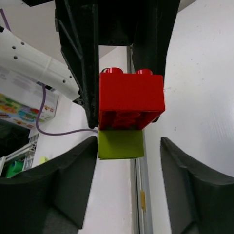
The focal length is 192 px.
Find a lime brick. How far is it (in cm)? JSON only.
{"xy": [120, 144], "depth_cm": 12.6}
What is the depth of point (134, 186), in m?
0.433
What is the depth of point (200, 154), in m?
0.372
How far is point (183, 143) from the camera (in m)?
0.405
